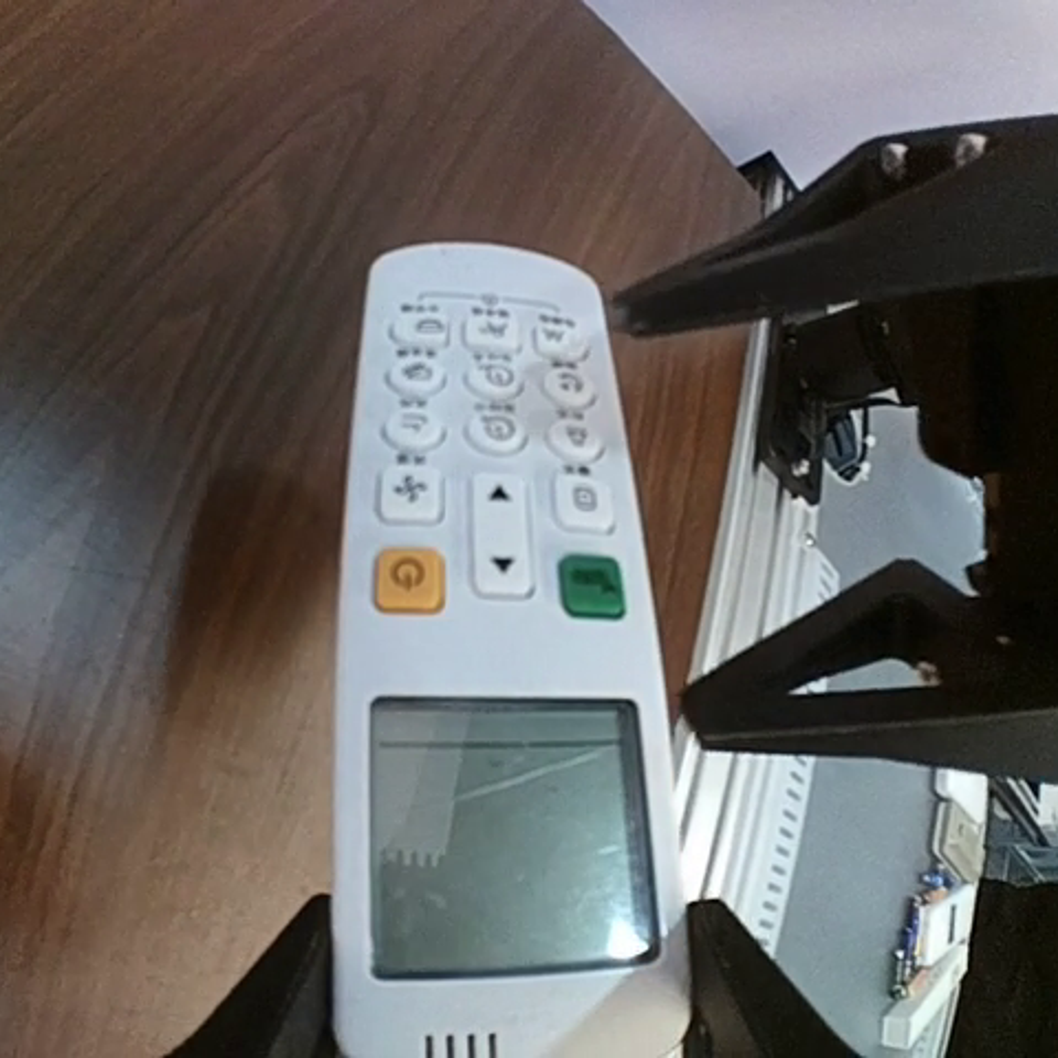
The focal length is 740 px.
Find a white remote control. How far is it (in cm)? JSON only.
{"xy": [512, 898], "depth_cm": 8.5}
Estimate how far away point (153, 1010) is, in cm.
17.6
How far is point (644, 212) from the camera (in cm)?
41.2
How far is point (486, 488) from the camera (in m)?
0.110
